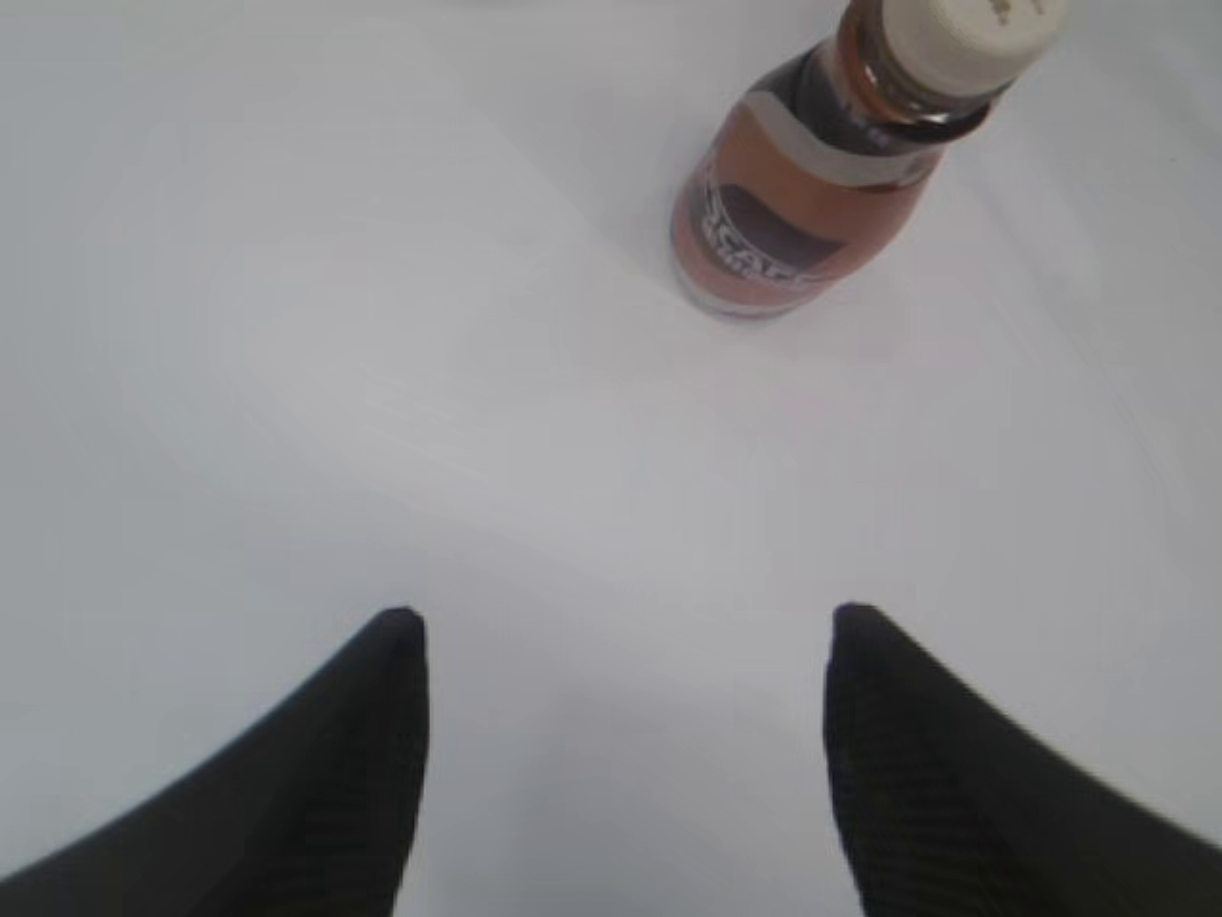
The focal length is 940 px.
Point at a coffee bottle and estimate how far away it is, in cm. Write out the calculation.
Position in the image: (821, 172)
Opposite edges: (782, 67), (925, 185)
Size in pixels = √((925 − 782)² + (185 − 67)²) = 185 px
Actual size ≈ 4.4 cm
Depth = focal length × actual size ÷ size in pixels = 940 × 4.4 ÷ 185 = 22.4 cm
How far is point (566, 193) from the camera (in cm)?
31.6
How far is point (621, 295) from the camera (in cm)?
31.5
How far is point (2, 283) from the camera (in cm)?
28.6
